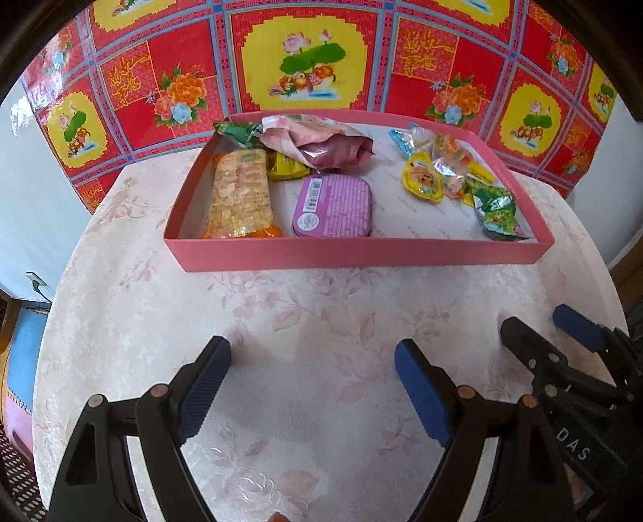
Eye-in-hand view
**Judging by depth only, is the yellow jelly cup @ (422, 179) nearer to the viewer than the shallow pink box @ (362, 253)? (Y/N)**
N

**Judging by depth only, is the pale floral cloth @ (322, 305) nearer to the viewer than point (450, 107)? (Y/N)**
Y

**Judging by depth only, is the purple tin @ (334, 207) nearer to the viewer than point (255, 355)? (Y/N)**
N

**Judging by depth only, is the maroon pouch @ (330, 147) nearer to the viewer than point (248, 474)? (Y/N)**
N

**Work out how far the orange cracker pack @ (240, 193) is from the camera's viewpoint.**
5.8 inches

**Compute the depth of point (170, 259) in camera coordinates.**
5.8 inches

